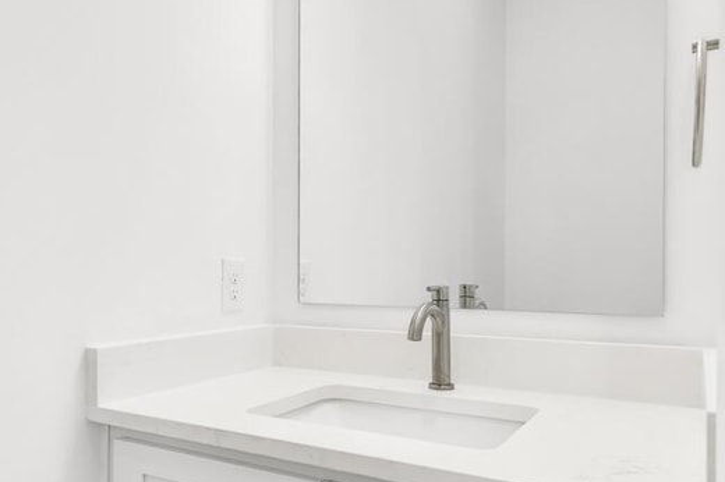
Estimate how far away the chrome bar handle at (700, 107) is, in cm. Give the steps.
Edge pixels: (702, 38), (700, 166)
True size ≈ 20.5 cm
Size in pixels = √((702 - 700)² + (166 - 38)²) = 128 px
Focal length ≈ 690 px
Distance from the camera = focal length · true size / size in pixels = 690 · 20.5 / 128 = 110.5 cm
